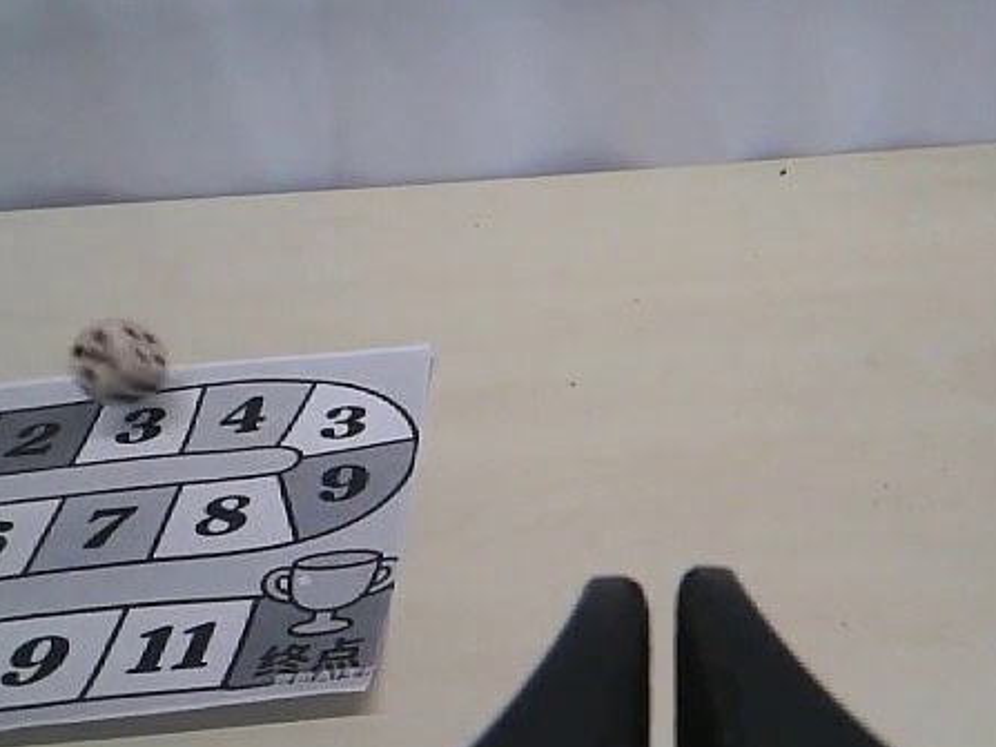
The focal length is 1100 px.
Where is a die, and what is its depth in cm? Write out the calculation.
Position in the image: (119, 357)
Edges: (118, 319), (118, 402)
Apparent size = 402 - 319 = 83 px
Physical size: about 3.9 cm
Distance = focal length * physical size / apparent size = 1100 * 3.9 / 83 = 51.7 cm
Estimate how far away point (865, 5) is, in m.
0.626
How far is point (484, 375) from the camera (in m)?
0.503
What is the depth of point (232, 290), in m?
0.587
